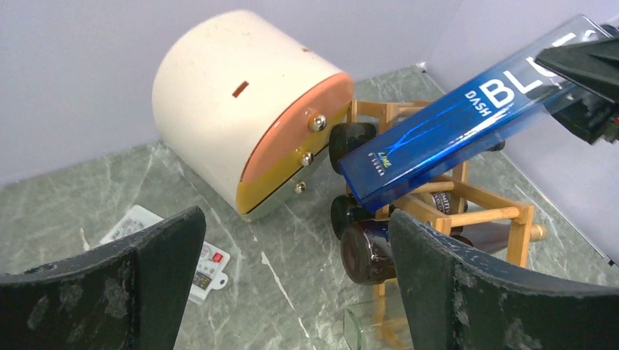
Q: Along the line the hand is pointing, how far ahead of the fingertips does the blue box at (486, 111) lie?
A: 16.1 cm
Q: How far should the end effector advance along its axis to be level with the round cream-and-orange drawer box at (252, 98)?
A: 19.9 cm
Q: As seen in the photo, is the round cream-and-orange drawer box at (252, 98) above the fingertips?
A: yes
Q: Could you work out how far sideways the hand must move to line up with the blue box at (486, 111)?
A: right 17.6 cm
